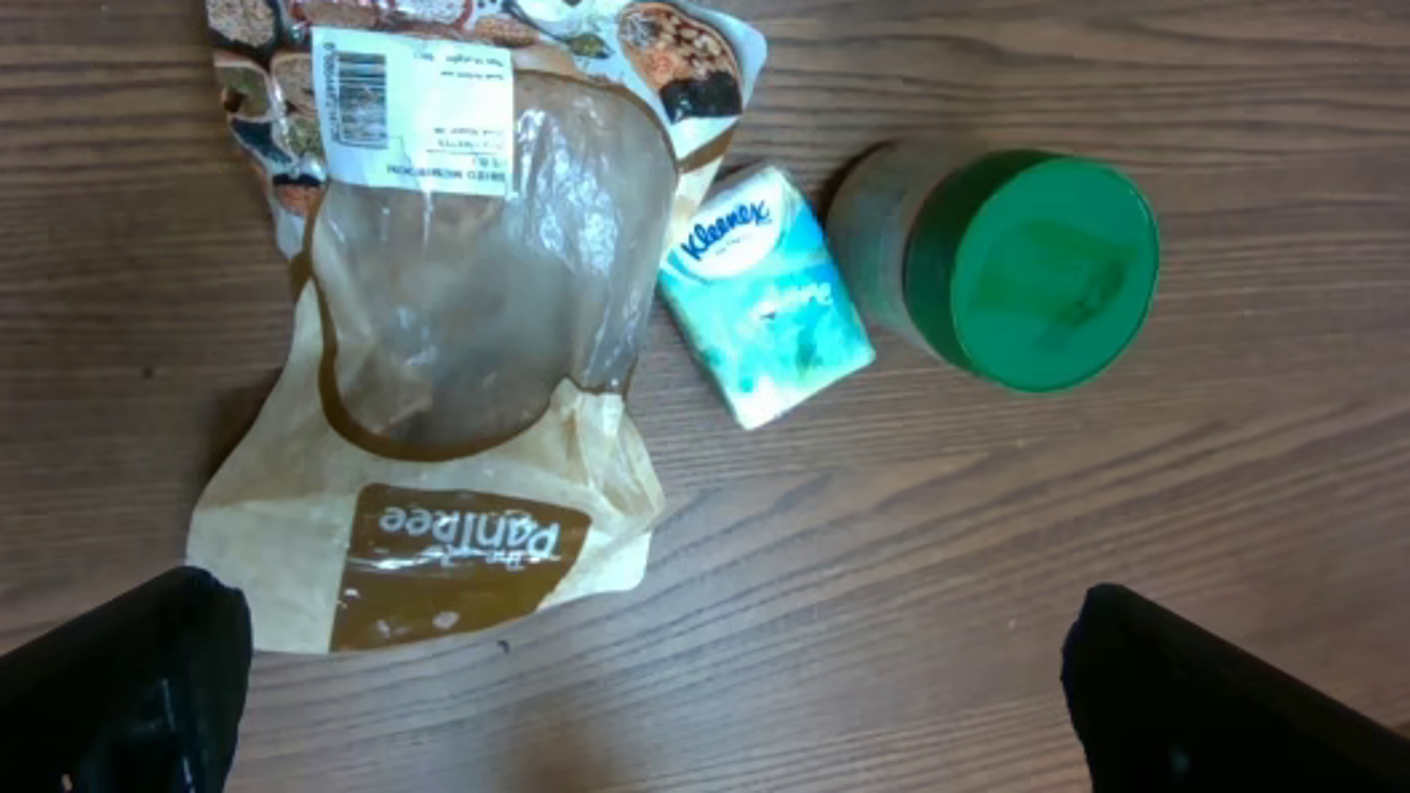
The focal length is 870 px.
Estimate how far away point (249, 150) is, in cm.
22.8
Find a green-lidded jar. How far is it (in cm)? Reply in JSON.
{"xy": [1000, 254], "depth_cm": 23.0}
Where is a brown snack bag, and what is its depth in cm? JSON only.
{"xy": [482, 124], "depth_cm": 22.1}
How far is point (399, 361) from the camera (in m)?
0.26
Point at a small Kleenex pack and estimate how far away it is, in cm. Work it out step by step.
Location: (749, 276)
Opposite edges: (706, 201), (819, 392)
Span in pixels = sqrt((819 - 706)^2 + (392 - 201)^2) = 222 px
Actual span ≈ 7.3 cm
Distance = focal length * actual span / span in pixels = 870 * 7.3 / 222 = 28.6 cm
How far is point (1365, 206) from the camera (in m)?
0.36
